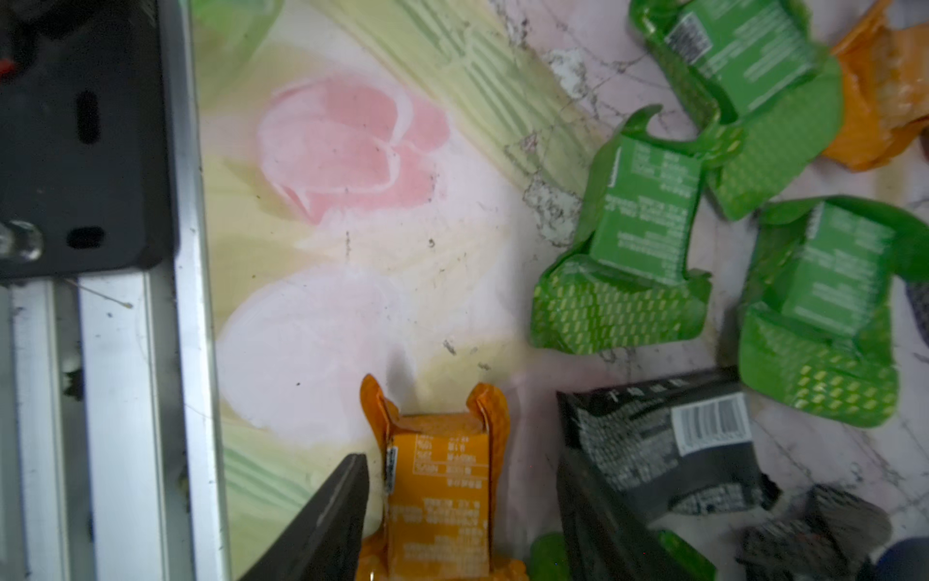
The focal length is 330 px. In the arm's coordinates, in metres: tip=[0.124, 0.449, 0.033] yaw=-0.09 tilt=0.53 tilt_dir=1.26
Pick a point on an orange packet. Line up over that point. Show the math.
Orange packet: at (436, 493)
Spot straight below the gripper: (461, 467)
Error right in the picture ≈ -0.006 m
Error up in the picture ≈ -0.007 m
Picture right, in the arm's axes = (cos(yaw), sin(yaw)) = (cos(-0.09), sin(-0.09)) = (0.996, -0.090)
Picture up, in the arm's axes = (-sin(yaw), cos(yaw)) = (0.090, 0.996)
Move = error right * picture right + error up * picture up = -0.006 * (0.996, -0.090) + (-0.007) * (0.090, 0.996) = (-0.007, -0.006) m
Target = tip + move = (0.124, 0.449) + (-0.007, -0.006) = (0.117, 0.443) m
Length of the move = sqrt((-0.007)^2 + (-0.006)^2) = 0.009 m
Lined up to begin with (within 0.02 m)? 0.009 < 0.02, so yes
